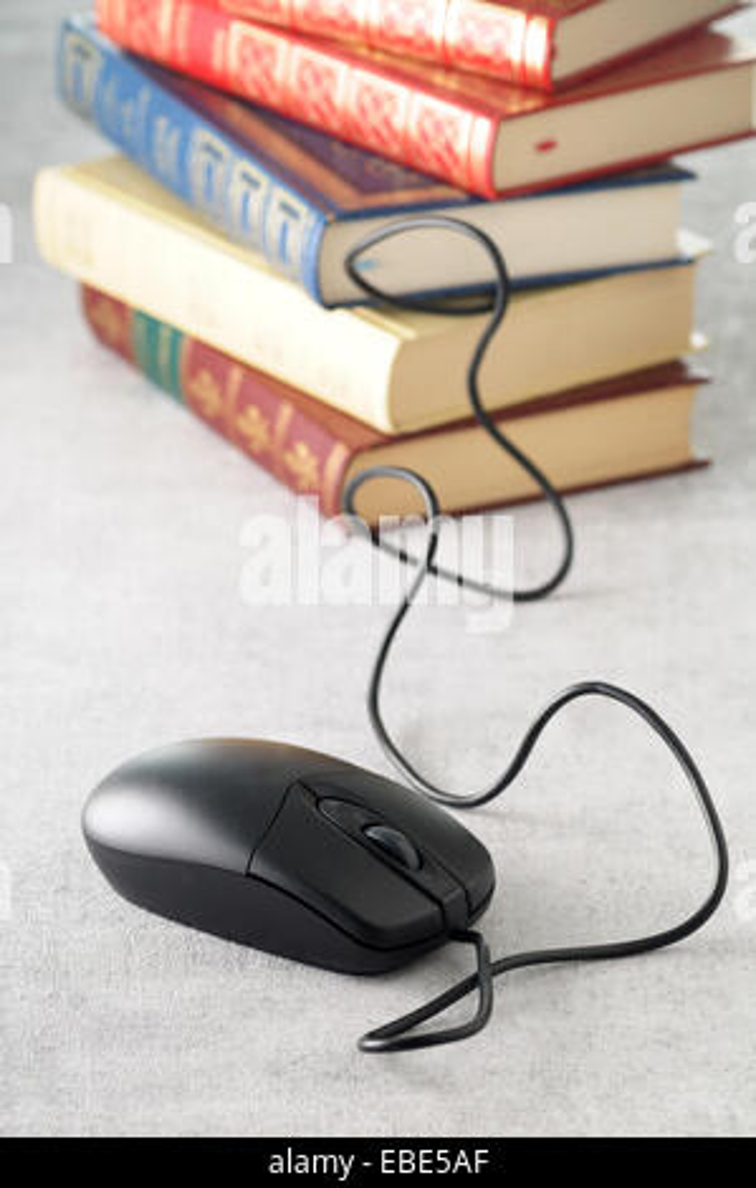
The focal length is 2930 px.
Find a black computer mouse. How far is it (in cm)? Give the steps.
Position in the image: (286, 853)
Endpoints: (89, 807), (489, 898)
Span in pixels = √((489 − 89)² + (898 − 807)²) = 410 px
Real span ≈ 10.3 cm
Distance = focal length × real span ÷ span in pixels = 2930 × 10.3 ÷ 410 = 73.6 cm
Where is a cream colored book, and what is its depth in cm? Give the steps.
Position in the image: (350, 339)
Endpoints: (41, 248), (688, 350)
Span in pixels = √((688 − 41)² + (350 − 248)²) = 655 px
Real span ≈ 22.0 cm
Distance = focal length × real span ÷ span in pixels = 2930 × 22.0 ÷ 655 = 98.4 cm
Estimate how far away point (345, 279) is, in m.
0.939
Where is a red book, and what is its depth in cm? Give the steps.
Position in the image: (441, 456)
Endpoints: (97, 334), (694, 461)
Span in pixels = √((694 − 97)² + (461 − 334)²) = 610 px
Real span ≈ 20.4 cm
Distance = focal length × real span ÷ span in pixels = 2930 × 20.4 ÷ 610 = 98.0 cm
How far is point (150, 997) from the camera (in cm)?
73.8
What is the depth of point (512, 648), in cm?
88.7
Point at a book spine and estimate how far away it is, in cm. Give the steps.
Position in the image: (213, 294)
Endpoints: (34, 195), (390, 390)
Span in pixels = √((390 − 34)² + (390 − 195)²) = 406 px
Real span ≈ 13.9 cm
Distance = focal length × real span ÷ span in pixels = 2930 × 13.9 ÷ 406 = 100.3 cm
